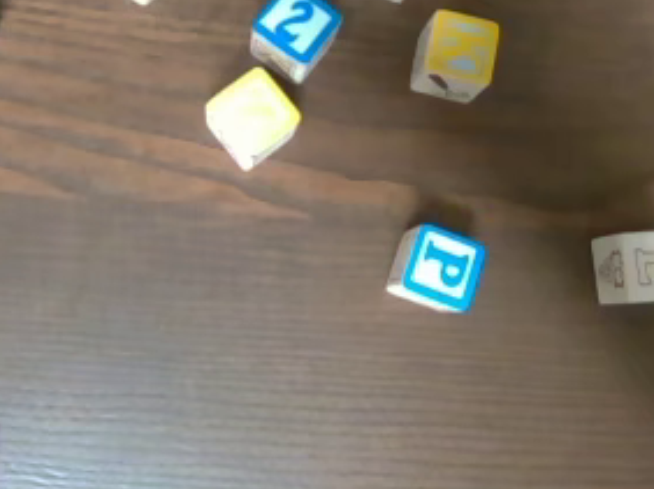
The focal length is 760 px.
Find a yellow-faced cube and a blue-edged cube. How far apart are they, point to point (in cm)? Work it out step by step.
Yellow-faced cube: at (253, 117), depth ≈ 32.1 cm
Blue-edged cube: at (439, 258), depth ≈ 31.7 cm
Difference across the image ≈ 9.8 cm
Depth difference = 32.1 - 31.7 = 0.4 cm
Distance = √(difference across the image² + depth difference²) = √(9.8² + 0.4²) = 9.8 cm
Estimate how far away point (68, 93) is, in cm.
34.5
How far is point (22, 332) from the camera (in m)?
0.323
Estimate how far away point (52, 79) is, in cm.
34.5
